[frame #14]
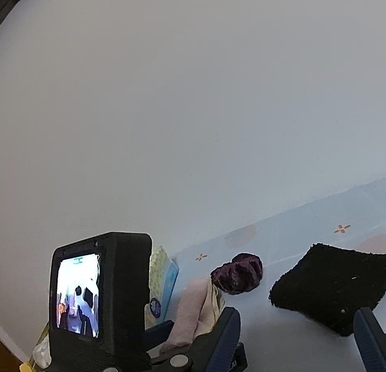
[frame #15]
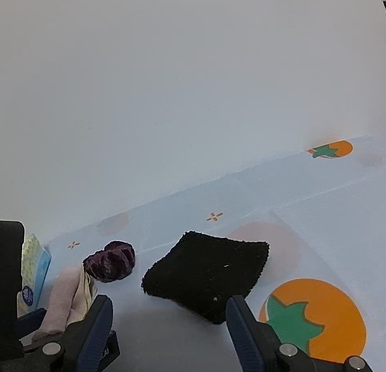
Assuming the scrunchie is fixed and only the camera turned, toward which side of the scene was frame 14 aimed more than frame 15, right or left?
Left
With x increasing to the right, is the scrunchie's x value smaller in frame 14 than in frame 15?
No
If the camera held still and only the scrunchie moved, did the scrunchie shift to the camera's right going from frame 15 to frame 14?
Yes
